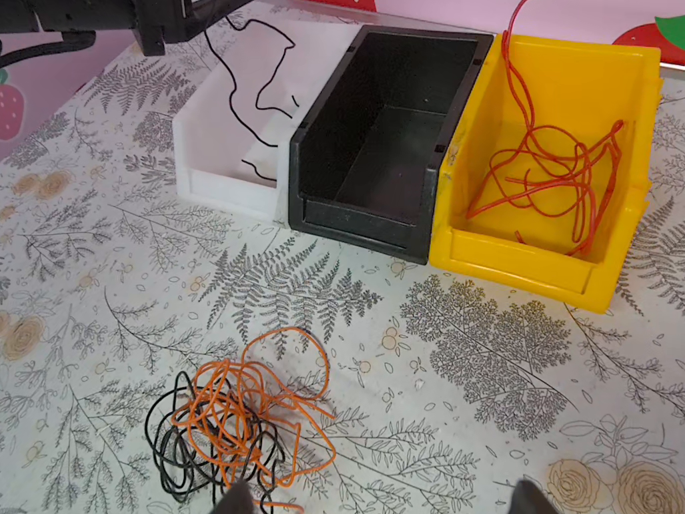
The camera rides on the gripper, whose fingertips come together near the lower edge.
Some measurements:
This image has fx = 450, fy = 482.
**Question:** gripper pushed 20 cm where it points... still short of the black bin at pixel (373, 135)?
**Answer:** yes

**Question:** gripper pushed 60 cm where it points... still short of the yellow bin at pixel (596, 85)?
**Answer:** no

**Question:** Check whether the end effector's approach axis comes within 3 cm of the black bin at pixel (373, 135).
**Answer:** yes

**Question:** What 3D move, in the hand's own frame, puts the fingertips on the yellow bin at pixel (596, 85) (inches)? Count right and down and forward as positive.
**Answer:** (+6.7, -1.6, +11.9)

